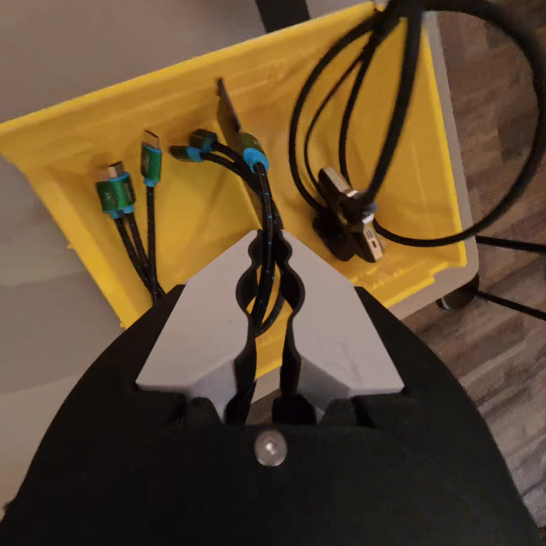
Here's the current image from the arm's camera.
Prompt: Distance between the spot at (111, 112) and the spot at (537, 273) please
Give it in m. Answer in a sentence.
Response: The distance from the spot at (111, 112) to the spot at (537, 273) is 1.97 m.

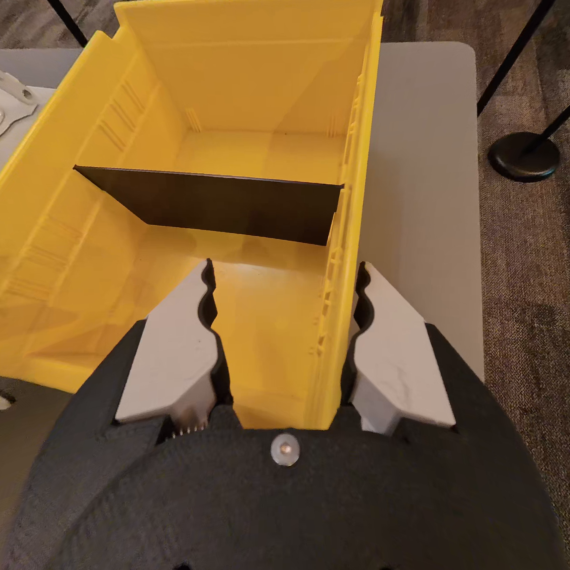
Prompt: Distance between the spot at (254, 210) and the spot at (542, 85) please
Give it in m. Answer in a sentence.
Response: The distance from the spot at (254, 210) to the spot at (542, 85) is 1.75 m.

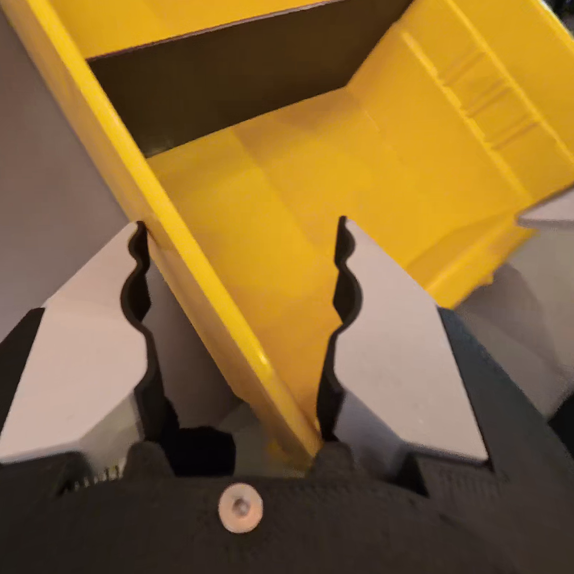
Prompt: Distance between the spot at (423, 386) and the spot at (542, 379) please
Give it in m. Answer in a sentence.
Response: The distance from the spot at (423, 386) to the spot at (542, 379) is 0.24 m.

